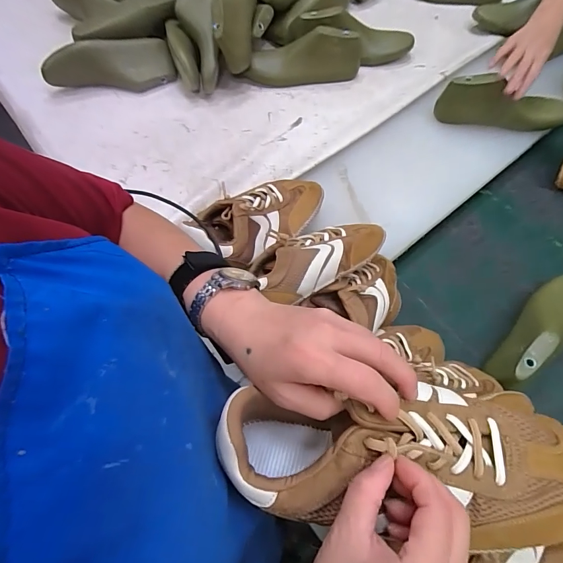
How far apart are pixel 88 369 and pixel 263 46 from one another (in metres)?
0.893

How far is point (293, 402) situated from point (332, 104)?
0.747 meters

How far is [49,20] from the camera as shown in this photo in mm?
935

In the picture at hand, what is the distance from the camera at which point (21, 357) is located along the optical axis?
157 millimetres

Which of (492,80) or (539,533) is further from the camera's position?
(492,80)

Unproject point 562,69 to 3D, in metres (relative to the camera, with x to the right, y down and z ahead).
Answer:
(0.679, -0.513, 0.911)

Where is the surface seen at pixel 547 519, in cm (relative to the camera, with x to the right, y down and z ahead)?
(16.7, 14.9, 23.7)

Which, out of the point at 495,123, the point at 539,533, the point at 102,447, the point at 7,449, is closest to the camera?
the point at 7,449

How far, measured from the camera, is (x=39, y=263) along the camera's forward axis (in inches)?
7.52

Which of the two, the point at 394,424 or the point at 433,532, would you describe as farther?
the point at 394,424

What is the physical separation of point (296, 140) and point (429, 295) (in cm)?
40.1

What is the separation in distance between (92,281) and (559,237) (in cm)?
83.3

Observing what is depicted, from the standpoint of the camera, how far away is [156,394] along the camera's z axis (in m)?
0.212

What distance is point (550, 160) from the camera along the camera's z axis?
33.04 inches

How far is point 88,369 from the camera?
186 mm

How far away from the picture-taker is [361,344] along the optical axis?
0.796ft

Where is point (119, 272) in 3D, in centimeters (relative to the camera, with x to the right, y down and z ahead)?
(-10.0, -0.6, 23.3)

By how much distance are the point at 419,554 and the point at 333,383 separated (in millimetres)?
92

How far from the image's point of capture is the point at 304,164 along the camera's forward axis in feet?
2.373

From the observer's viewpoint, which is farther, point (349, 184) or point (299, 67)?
point (299, 67)

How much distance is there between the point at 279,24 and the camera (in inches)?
34.11

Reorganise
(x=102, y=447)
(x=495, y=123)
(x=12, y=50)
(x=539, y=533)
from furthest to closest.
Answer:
(x=12, y=50), (x=495, y=123), (x=539, y=533), (x=102, y=447)

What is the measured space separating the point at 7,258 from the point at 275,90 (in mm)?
788
